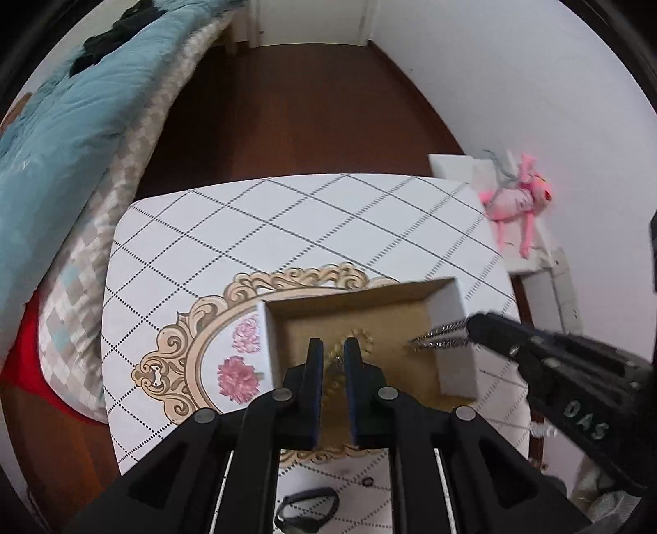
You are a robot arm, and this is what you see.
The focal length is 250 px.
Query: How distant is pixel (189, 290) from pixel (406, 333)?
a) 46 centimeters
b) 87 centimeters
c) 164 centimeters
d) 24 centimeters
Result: d)
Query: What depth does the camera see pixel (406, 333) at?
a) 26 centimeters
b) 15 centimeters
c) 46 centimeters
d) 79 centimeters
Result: a)
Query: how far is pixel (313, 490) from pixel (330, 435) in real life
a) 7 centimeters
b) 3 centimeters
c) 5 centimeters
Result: a)
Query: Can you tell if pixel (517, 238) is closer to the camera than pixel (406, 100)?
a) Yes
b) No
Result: a)
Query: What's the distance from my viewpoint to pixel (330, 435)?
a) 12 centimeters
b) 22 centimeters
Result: b)
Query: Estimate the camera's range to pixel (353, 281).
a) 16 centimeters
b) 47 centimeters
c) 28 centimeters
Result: c)
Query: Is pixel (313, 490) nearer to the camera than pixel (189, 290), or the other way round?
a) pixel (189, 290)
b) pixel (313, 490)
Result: b)
